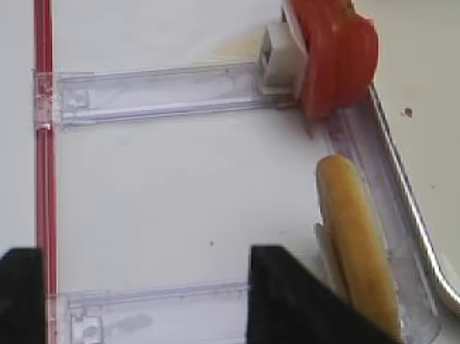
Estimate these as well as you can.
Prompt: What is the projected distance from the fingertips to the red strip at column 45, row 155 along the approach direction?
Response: about 25.5 cm

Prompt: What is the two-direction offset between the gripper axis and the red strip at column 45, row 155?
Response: left by 5.3 cm / down by 8.2 cm

